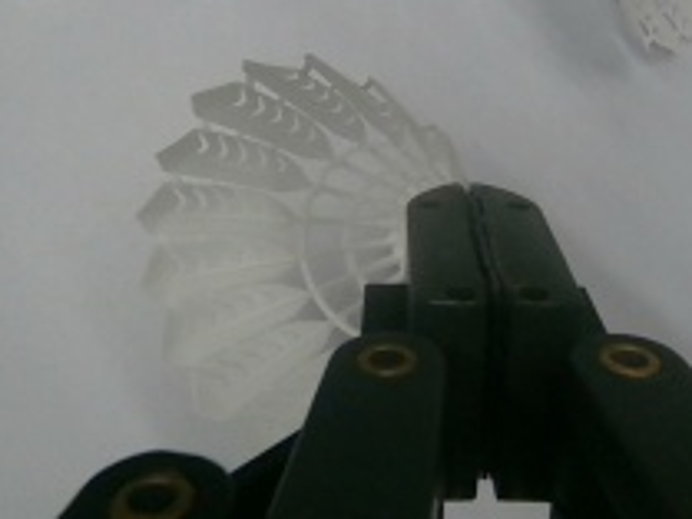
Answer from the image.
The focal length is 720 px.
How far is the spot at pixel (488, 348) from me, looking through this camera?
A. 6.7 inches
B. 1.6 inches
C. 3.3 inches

C

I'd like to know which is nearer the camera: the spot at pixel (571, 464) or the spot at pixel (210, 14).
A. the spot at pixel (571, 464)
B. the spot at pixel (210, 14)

A

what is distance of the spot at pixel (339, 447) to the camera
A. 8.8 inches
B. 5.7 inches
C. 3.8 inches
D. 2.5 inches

D

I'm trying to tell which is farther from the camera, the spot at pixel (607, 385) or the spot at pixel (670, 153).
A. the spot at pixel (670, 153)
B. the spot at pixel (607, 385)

A

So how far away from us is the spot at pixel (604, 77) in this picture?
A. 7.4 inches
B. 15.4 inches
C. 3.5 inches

A

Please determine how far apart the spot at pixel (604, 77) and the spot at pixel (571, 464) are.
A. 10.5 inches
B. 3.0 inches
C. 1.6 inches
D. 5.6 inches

D

